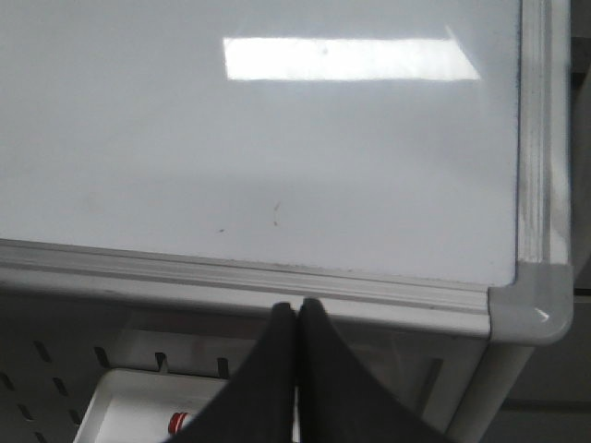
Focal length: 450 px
### Determine whether pixel (238, 217) is located at a distance greater than 300 mm from the camera. (Y/N)
N

### Pixel (47, 63) is it farther from camera than the white tray at (139, 406)? (Y/N)
N

### Pixel (455, 313) or pixel (5, 339), farther from camera?
pixel (5, 339)

